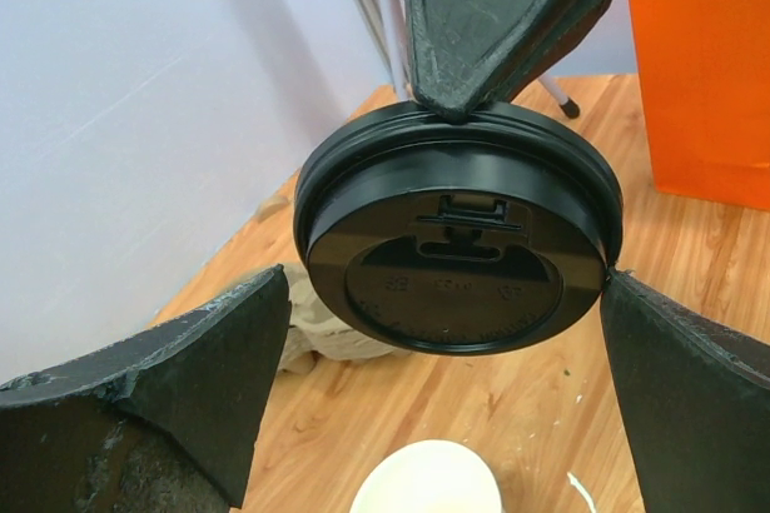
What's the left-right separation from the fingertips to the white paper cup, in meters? 0.010 m to the left.
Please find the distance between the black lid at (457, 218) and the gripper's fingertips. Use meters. 0.031 m.
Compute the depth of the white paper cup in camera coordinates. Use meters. 0.320 m.
